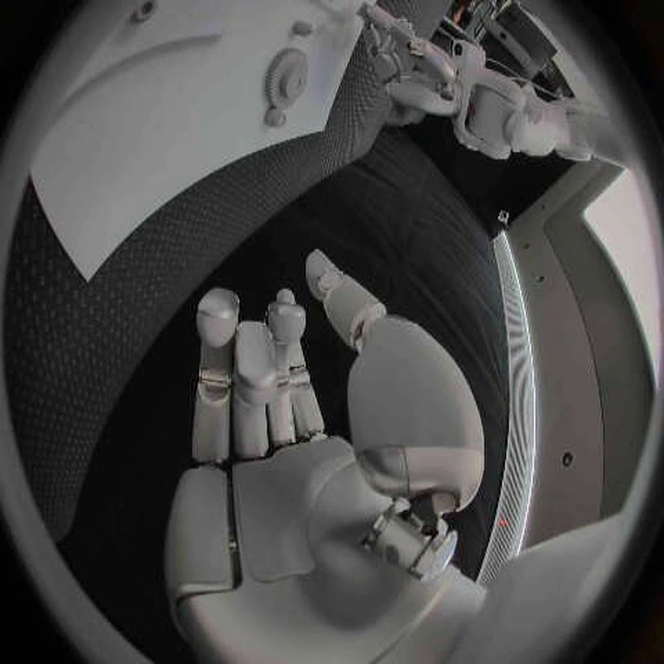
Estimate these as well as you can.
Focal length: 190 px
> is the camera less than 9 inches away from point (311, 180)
no
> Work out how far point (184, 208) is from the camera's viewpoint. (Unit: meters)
roughly 0.151 meters
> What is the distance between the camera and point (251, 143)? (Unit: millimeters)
roughly 172 millimeters
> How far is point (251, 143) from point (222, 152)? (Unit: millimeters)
roughly 44 millimeters
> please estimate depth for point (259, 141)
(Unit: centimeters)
roughly 18.2 centimeters
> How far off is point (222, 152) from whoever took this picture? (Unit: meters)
roughly 0.148 meters
